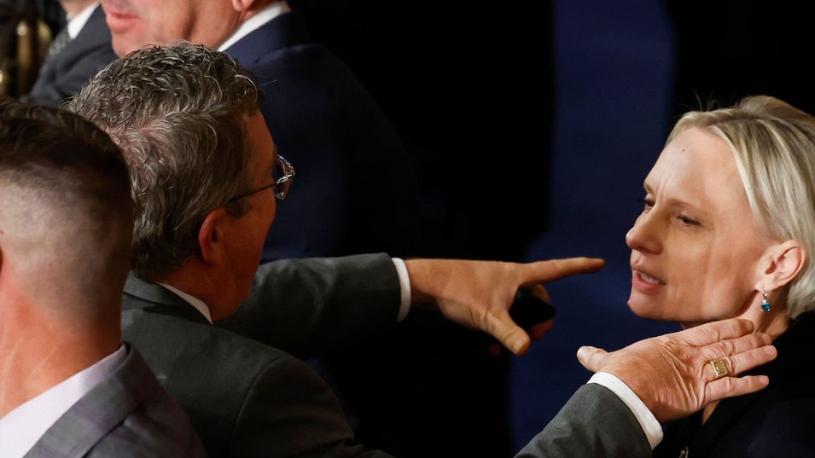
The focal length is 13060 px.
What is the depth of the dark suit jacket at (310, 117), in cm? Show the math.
Opposite edges: (275, 6), (326, 257)
Real span ≈ 24.5 cm
Span in pixels = √((326 - 275)² + (257 - 6)²) = 256 px
Depth = focal length × real span / span in pixels = 13060 × 24.5 / 256 = 1249.9 cm
